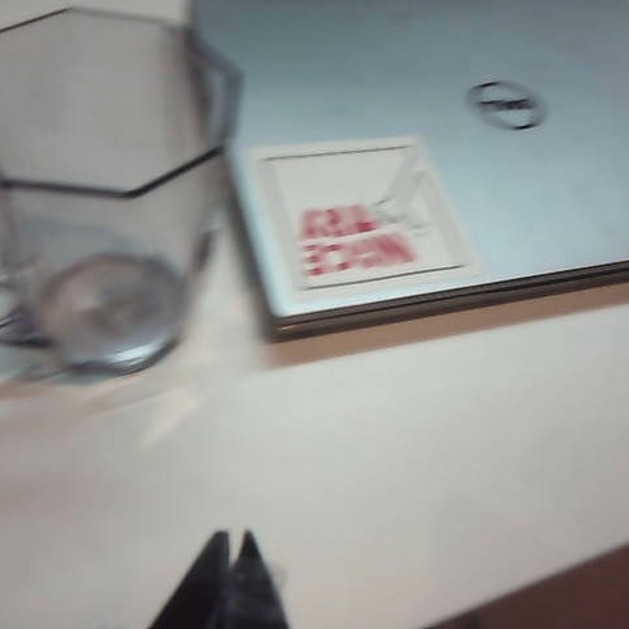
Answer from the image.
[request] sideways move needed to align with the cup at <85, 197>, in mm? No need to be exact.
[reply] Left: 42 millimetres
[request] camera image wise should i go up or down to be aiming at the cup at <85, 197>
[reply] Up
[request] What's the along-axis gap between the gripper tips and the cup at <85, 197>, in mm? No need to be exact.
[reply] 77 millimetres
